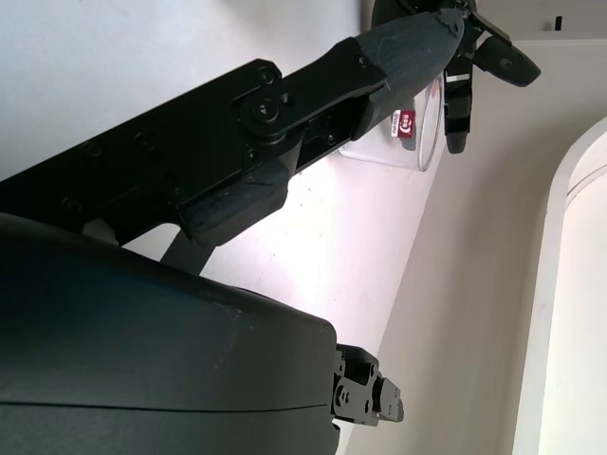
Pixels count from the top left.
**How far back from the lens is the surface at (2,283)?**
4.6 cm.

